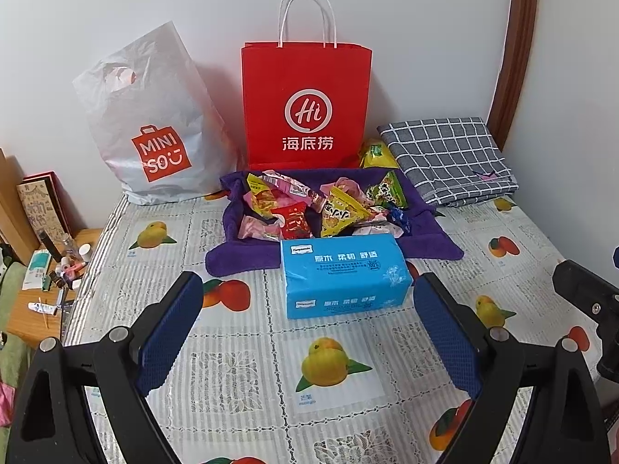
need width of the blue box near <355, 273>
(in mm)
For the blue box near <355, 273>, the width is 97 millimetres.
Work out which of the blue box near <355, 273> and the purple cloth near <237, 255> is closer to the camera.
Out of the blue box near <355, 273> and the purple cloth near <237, 255>, closest to the camera is the blue box.
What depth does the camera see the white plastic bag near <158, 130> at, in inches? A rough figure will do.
The z-distance from the camera to the white plastic bag near <158, 130> is 16 inches.
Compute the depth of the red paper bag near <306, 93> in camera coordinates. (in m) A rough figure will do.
The z-distance from the camera to the red paper bag near <306, 93> is 0.46 metres.
